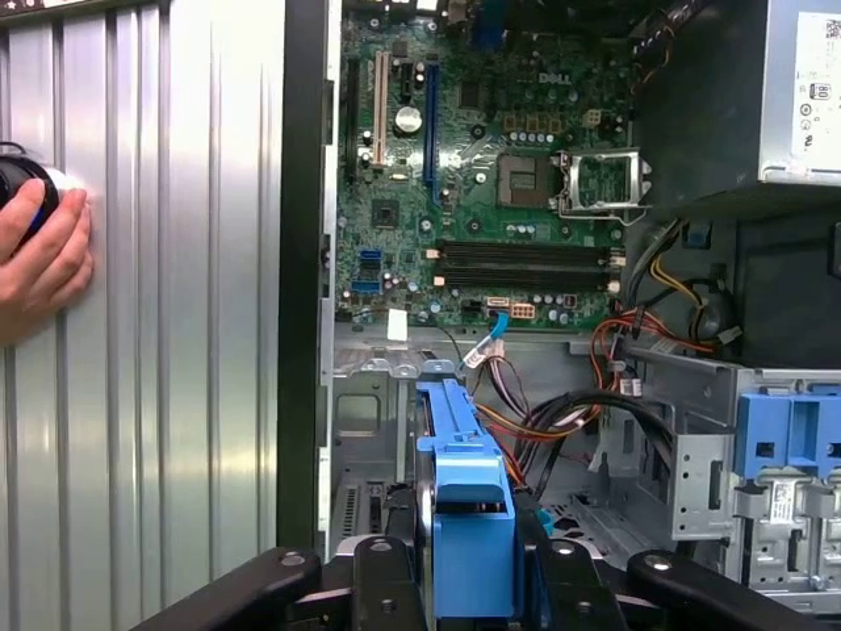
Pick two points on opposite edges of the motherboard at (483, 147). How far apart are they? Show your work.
Physical size ≈ 22.5 cm
Opposite edges: (475, 323), (488, 42)
Apparent size = √((488 − 475)² + (323 − 42)²) = 281 px
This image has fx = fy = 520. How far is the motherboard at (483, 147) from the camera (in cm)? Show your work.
Distance from the camera = focal length × physical size / apparent size = 520 × 22.5 / 281 = 41.6 cm
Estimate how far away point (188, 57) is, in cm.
41.0
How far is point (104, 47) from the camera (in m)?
0.40
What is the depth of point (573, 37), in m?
0.42
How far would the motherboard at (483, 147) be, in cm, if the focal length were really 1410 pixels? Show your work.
Distance from the camera = focal length × physical size / apparent size = 1410 × 22.5 / 281 = 112.9 cm
